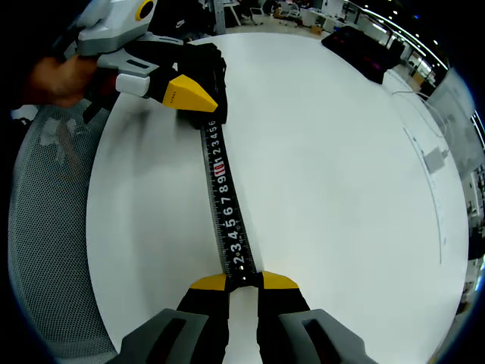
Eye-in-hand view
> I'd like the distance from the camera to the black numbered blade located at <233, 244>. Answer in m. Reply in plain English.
Relative to the camera, the black numbered blade located at <233, 244> sits at a depth of 0.110 m.
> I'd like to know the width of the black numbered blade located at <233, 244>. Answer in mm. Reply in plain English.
Width-wise, the black numbered blade located at <233, 244> comes in at 21 mm.
